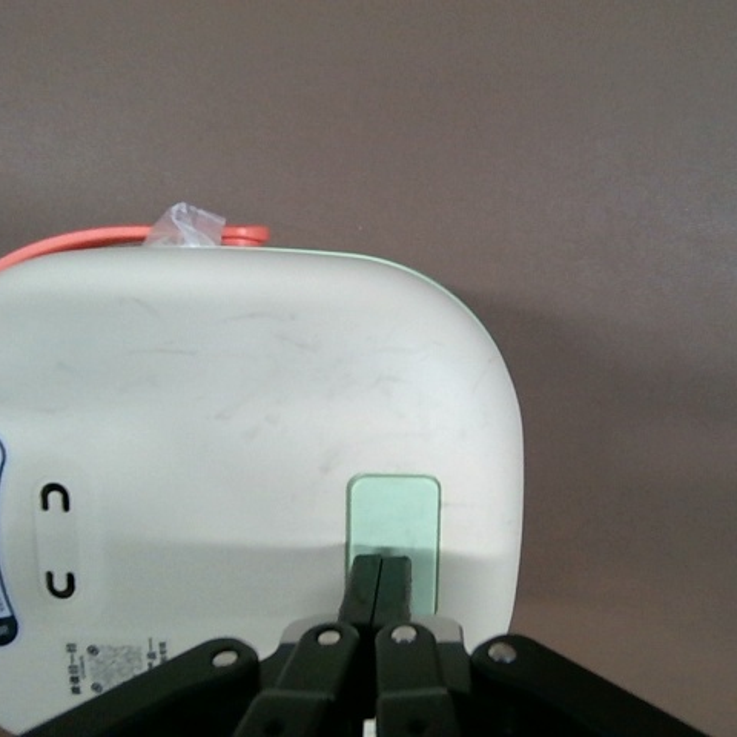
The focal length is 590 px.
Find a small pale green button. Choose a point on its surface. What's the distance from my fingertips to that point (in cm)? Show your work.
Where the fingertips would meet: pixel (387, 573), depth ≈ 15.5 cm
Small pale green button: pixel (392, 510), depth ≈ 16.1 cm
Forward = object depth - fingertip depth = 16.1 - 15.5 = 0.6 cm
Right of the fingertips ≈ 0.1 cm
Down from the fingertips ≈ -1.5 cm
Total distance = √(forward² + right² + down²) = √(0.6² + 0.1² + (-1.5)²) = 1.6 cm
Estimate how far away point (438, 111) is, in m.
0.319
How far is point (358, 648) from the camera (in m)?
0.114
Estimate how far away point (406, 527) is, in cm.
16.2
